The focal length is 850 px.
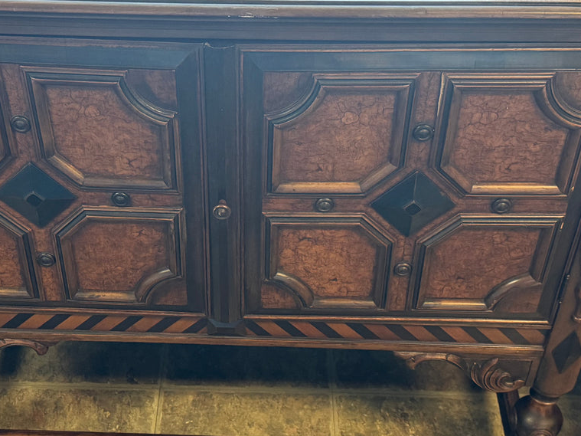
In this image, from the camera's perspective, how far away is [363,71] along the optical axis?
45.6 inches

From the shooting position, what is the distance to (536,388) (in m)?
1.54

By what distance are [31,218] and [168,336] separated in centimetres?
33

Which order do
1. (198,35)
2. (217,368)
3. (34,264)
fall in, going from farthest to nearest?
(217,368) > (34,264) > (198,35)

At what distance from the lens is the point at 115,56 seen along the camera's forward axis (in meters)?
1.13

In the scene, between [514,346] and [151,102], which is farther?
[514,346]

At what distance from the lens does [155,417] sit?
1.85 meters

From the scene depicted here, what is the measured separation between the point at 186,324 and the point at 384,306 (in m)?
0.34

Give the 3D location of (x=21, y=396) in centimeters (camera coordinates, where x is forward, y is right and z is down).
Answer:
(188, -62, 41)

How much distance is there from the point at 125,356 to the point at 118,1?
111 centimetres

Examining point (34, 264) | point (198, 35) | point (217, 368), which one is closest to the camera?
point (198, 35)

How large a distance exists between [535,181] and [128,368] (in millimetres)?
1089

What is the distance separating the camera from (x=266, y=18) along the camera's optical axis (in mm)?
1081

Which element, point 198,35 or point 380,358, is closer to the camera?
point 198,35

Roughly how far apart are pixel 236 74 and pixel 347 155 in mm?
205

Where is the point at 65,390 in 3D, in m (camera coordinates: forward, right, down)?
(1.90, -0.52, 0.40)

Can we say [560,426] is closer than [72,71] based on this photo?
No

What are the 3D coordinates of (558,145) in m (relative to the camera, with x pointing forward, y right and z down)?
(1.23, 0.38, -0.10)

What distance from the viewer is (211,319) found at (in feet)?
4.71

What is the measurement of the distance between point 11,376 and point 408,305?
1.01 meters

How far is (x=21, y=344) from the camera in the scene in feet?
4.79

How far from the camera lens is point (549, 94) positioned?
3.88 ft

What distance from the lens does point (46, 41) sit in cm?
112
